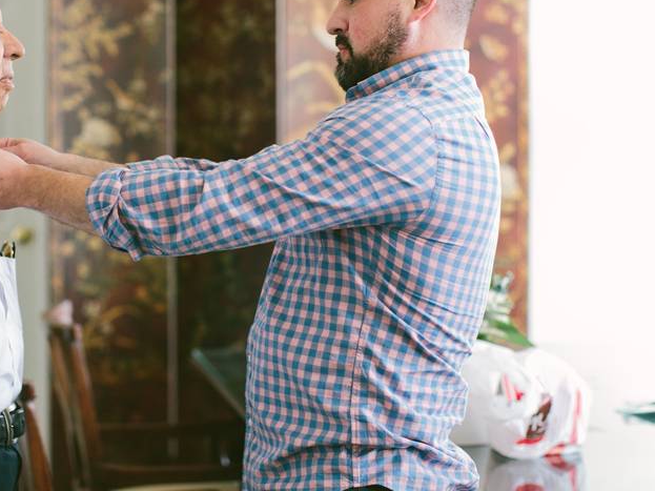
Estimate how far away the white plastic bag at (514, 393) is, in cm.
164.7
